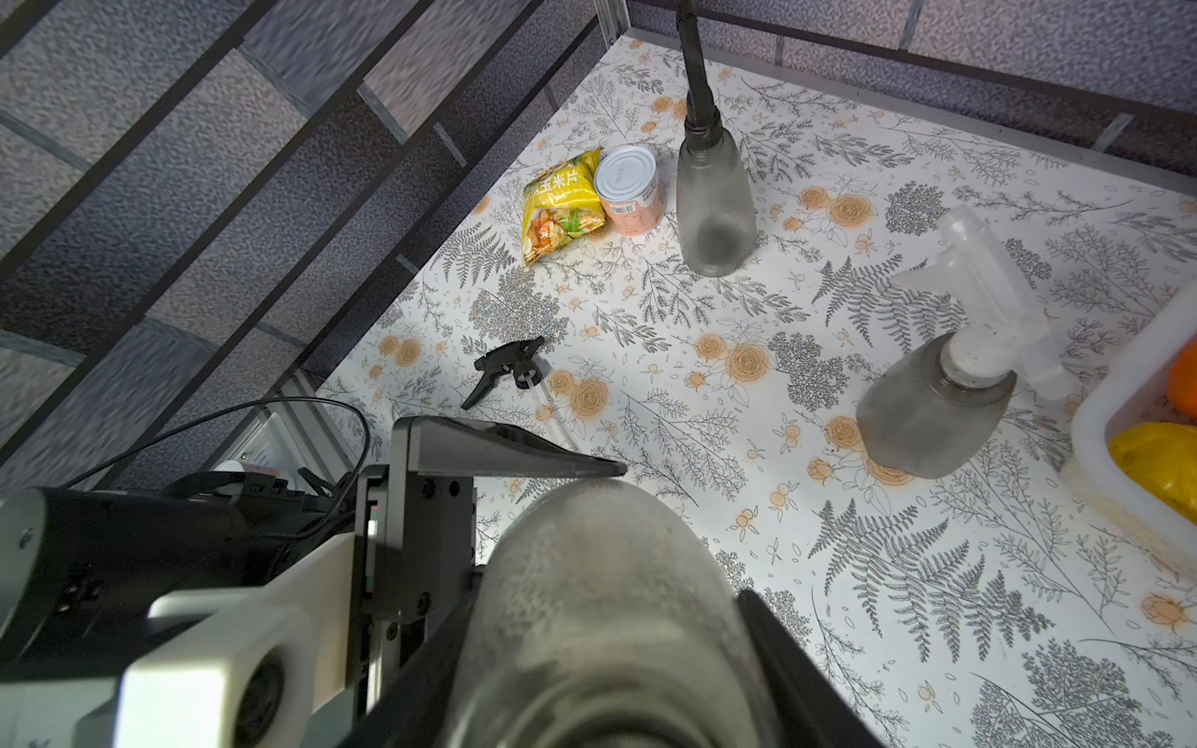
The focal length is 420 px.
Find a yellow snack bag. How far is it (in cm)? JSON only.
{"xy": [563, 209], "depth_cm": 52.4}
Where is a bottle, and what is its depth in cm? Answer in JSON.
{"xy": [929, 414], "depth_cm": 26.7}
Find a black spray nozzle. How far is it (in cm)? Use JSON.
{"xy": [704, 123], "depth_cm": 34.2}
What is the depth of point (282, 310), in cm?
57.4
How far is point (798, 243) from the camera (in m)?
0.46
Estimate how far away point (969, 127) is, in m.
0.45
